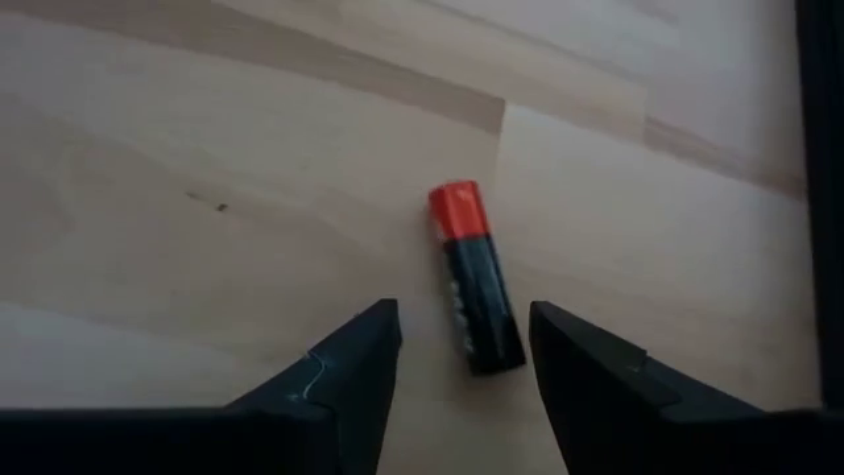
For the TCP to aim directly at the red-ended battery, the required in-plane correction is 0.3 centimeters right and 0.4 centimeters up.
